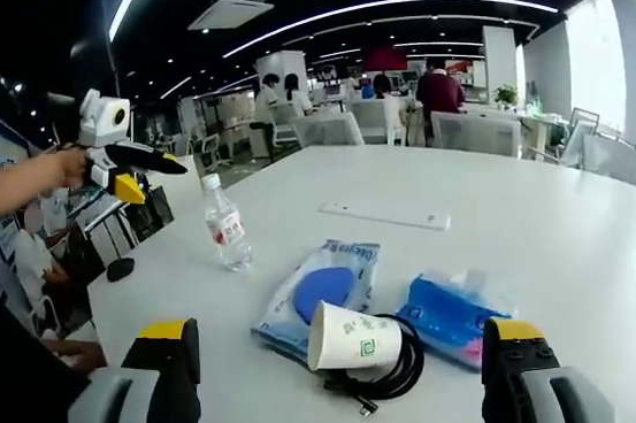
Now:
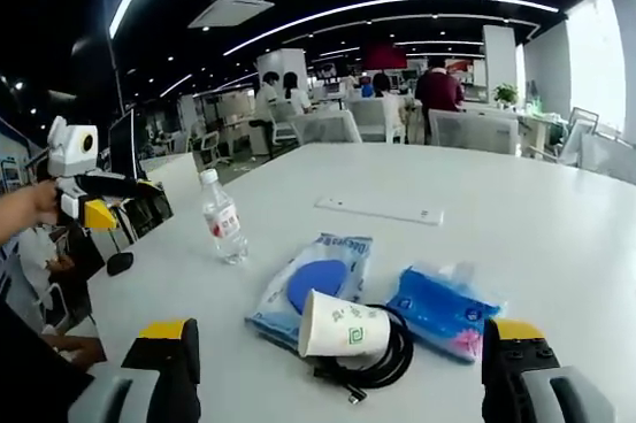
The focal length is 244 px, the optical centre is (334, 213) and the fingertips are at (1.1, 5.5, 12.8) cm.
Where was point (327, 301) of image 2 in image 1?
[338, 312]
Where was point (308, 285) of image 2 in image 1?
[317, 295]
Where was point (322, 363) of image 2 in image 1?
[333, 376]
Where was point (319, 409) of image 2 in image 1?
[327, 420]
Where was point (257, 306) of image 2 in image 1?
[263, 316]
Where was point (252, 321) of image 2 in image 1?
[258, 332]
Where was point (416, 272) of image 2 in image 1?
[427, 281]
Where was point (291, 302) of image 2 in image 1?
[298, 312]
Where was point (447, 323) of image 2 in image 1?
[458, 332]
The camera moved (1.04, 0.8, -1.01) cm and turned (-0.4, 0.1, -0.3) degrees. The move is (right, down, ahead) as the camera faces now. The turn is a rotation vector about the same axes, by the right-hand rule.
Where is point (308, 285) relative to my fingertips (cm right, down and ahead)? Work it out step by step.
In image 1: (317, 295)
Lens distortion: small
Without the rotation = (317, 295) rotated by (0.4, -0.1, 0.3) degrees = (316, 293)
Disparity in x = 316 − 308 = 8 px, too small to triangulate
Depth by eye ≈ 37.1 cm
Right of the camera ≈ -4.0 cm
Down from the camera ≈ 11.4 cm
Offset = (right, down, depth) − fingertips = (-4.0, 11.4, 37.1) − (1.1, 5.5, 12.8) = (-5.1, 5.9, 24.3) cm
Is that point where the fingertips would close? no
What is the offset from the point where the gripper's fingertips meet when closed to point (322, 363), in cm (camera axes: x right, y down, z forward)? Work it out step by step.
In image 1: (333, 376)
Lens distortion: too large to triangulate
Depth by eye ≈ 25.6 cm
Right of the camera ≈ -1.4 cm
Down from the camera ≈ 18.3 cm
Offset = (right, down, depth) − fingertips = (-1.4, 18.3, 25.6) − (1.1, 5.5, 12.8) = (-2.5, 12.8, 12.8) cm
Is that point where the fingertips would close? no
